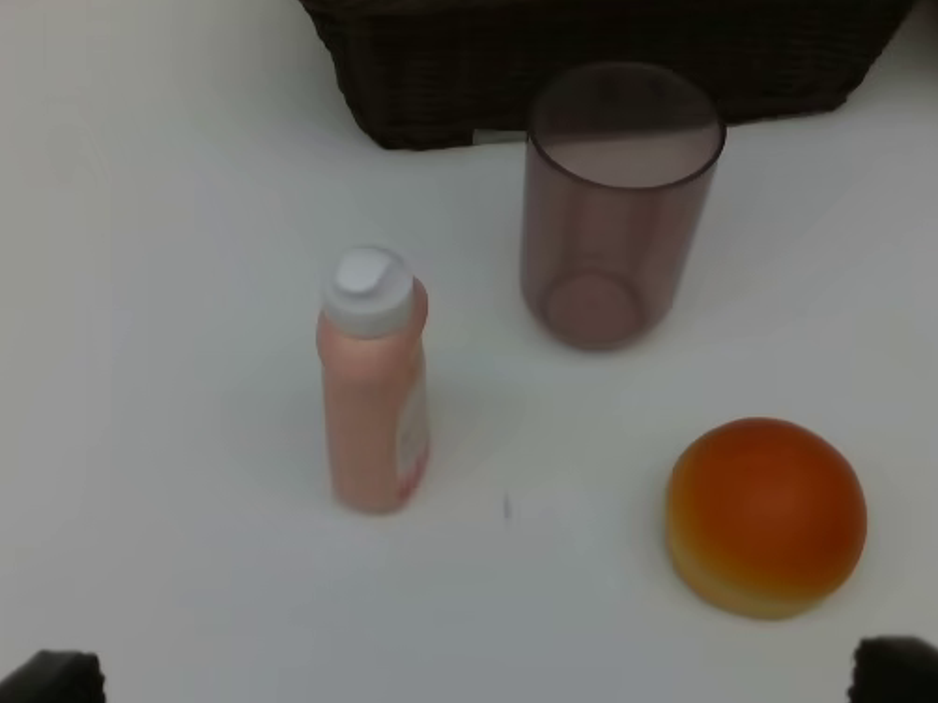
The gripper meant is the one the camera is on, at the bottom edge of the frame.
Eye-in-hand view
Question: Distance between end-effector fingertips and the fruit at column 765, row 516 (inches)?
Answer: Something like 10.3 in.

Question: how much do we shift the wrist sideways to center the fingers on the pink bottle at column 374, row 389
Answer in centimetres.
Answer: Just about 2.3 cm left.

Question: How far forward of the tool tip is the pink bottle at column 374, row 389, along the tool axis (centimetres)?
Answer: That'd be 22.1 cm.

